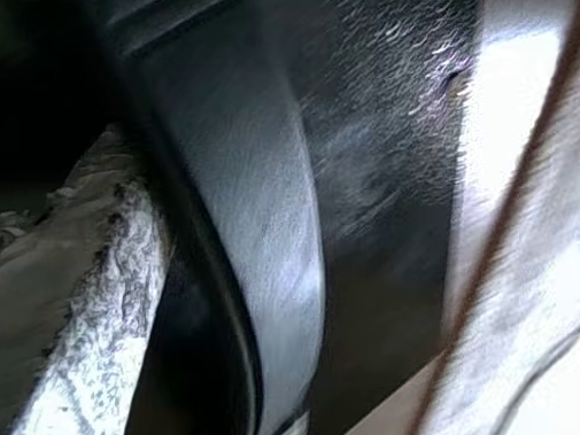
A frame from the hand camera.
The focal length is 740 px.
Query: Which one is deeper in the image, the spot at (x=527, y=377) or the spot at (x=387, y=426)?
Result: The spot at (x=527, y=377).
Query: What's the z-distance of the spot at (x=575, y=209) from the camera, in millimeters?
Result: 643 mm.
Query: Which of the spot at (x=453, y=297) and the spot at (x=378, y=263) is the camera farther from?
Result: The spot at (x=453, y=297).
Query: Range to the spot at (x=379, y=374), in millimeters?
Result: 600 mm.
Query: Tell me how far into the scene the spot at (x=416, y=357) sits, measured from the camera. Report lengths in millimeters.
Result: 625 mm.
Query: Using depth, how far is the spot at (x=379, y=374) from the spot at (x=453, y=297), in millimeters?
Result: 85 mm.
